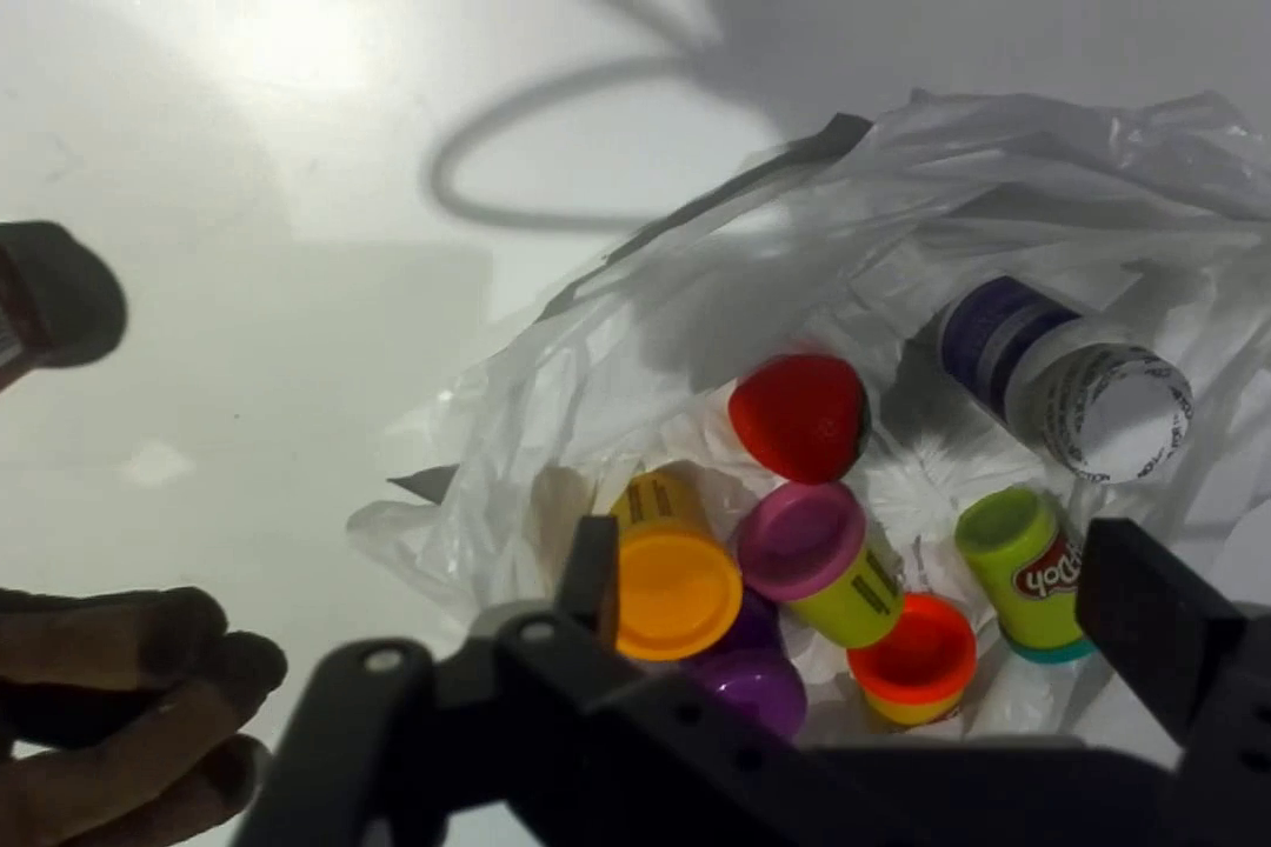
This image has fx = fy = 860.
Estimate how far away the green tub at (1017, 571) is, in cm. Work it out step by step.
Real span ≈ 6.9 cm
Edge pixels: (997, 492), (1057, 661)
Span in pixels = √((1057 − 997)² + (661 − 492)²) = 179 px
Depth = focal length × real span / span in pixels = 860 × 6.9 / 179 = 33.2 cm
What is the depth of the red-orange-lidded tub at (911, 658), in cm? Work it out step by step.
Real span ≈ 5.4 cm
Edge pixels: (871, 709), (967, 617)
Span in pixels = √((967 − 871)² + (709 − 617)²) = 133 px
Depth = focal length × real span / span in pixels = 860 × 5.4 / 133 = 34.9 cm
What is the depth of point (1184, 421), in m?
0.248
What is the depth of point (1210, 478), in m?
0.306
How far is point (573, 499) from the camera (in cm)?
31.8
